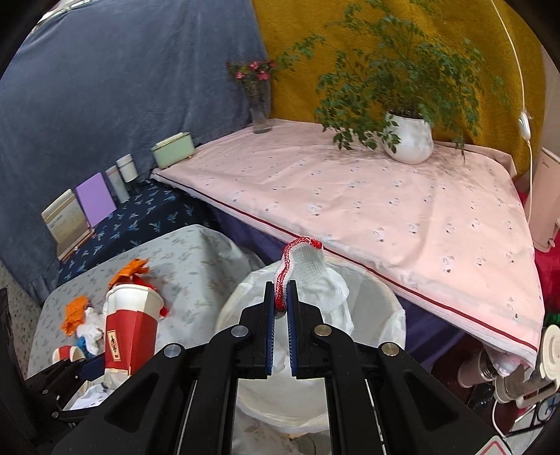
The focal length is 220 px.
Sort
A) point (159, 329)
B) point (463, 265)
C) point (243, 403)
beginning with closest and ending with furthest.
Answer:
point (243, 403) → point (463, 265) → point (159, 329)

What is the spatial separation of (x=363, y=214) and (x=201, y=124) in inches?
40.06

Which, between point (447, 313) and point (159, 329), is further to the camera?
point (159, 329)

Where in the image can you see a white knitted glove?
(312, 275)

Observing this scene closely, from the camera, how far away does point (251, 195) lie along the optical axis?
46.7 cm

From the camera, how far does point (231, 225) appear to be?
0.871 m

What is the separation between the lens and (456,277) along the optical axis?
23.1cm

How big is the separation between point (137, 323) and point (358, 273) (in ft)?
0.940

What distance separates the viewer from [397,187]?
1.418ft

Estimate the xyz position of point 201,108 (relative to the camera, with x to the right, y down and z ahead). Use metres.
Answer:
(-0.424, -0.668, 0.946)

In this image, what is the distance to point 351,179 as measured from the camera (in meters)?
0.488

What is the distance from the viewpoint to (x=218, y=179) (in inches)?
22.74

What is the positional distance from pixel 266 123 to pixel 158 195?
2.083 ft

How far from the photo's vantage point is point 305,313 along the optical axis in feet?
0.299

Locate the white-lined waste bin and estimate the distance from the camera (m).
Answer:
(389, 314), 0.248 m

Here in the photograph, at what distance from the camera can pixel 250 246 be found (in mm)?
862

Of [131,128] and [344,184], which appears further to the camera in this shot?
[131,128]

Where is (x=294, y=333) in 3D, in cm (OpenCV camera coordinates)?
(0.5, 3.8, 7.8)

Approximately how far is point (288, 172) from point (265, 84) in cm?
70.3
